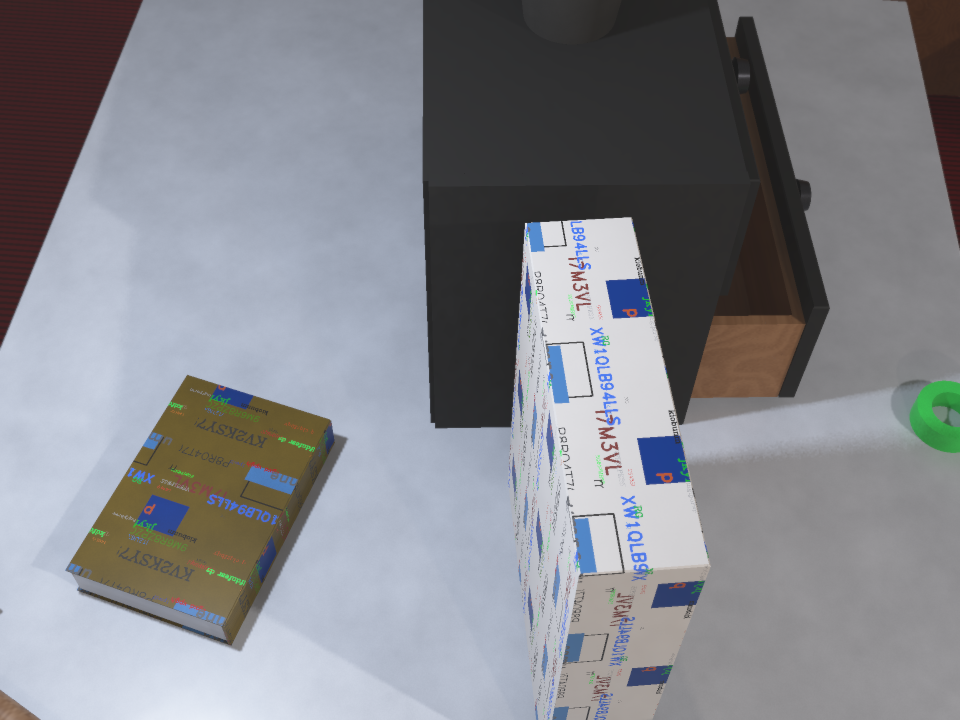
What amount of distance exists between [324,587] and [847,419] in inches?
16.41

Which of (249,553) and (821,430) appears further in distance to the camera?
(821,430)

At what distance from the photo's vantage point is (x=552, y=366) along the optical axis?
588 mm

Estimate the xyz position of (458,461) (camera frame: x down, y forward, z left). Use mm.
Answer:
(76, 879, 16)

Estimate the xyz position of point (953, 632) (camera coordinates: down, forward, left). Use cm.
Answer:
(18.6, 80.4, -32.3)

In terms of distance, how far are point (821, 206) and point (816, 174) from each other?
4.0cm

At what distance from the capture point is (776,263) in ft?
2.873

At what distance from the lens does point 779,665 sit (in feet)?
2.584

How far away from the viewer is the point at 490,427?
89.7 cm

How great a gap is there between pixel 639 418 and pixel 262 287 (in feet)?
1.604

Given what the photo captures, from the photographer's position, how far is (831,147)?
3.568 ft

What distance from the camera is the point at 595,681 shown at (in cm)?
62.5

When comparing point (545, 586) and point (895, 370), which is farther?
point (895, 370)

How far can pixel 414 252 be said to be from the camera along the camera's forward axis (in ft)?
3.288

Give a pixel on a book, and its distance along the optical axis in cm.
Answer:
(204, 509), 81.6 cm

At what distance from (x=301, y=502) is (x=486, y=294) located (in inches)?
8.38

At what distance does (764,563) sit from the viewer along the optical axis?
83.2 centimetres

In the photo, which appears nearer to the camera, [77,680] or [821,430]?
[77,680]
